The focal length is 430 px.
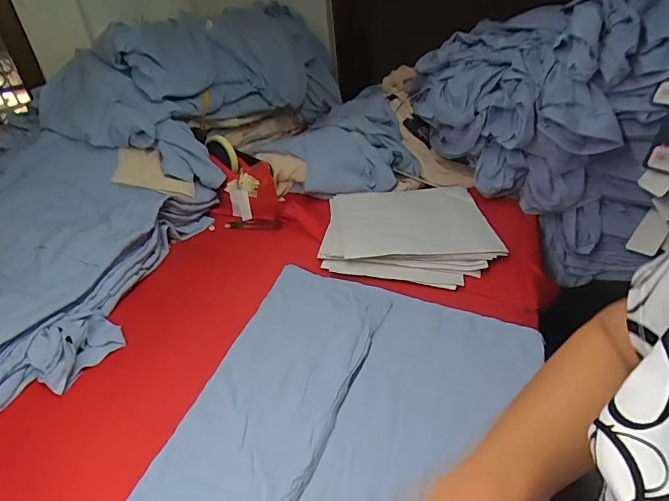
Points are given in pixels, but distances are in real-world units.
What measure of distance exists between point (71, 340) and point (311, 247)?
0.373m

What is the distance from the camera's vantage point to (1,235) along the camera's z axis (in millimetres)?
700

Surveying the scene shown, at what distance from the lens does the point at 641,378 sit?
236 mm

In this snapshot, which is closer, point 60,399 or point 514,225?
point 60,399

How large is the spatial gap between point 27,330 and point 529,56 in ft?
2.659

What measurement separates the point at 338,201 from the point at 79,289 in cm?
45.1

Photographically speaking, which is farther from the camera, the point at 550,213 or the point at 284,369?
the point at 550,213

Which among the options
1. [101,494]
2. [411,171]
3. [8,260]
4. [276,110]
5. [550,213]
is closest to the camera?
[101,494]

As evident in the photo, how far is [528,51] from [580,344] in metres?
0.514

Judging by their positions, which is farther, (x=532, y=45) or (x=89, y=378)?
(x=532, y=45)

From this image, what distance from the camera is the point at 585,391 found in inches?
12.53

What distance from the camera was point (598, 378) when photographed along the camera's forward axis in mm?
320

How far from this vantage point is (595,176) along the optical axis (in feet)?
2.394

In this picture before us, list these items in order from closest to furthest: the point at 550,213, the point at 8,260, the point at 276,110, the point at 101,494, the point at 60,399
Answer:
the point at 101,494
the point at 60,399
the point at 8,260
the point at 550,213
the point at 276,110

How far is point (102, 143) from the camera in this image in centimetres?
80.0

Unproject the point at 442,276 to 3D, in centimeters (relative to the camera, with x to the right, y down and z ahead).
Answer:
(15.8, 3.9, 64.0)

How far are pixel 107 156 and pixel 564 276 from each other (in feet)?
2.879

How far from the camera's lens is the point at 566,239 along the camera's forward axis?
77.0cm

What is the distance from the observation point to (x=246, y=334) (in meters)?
0.555

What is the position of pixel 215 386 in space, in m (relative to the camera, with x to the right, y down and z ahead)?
(-0.141, 0.161, 0.502)

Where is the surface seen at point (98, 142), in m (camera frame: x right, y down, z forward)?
(-0.448, -0.204, 0.800)

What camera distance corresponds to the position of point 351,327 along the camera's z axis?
1.875 ft

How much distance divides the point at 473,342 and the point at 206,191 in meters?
0.555
